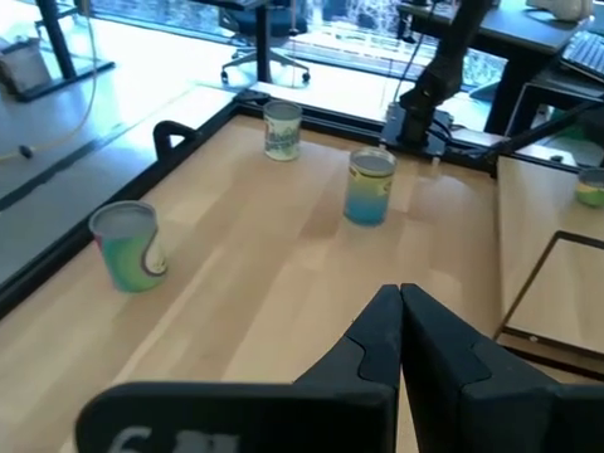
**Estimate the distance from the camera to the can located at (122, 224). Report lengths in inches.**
17.3 in

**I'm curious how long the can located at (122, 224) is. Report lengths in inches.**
4.1 in

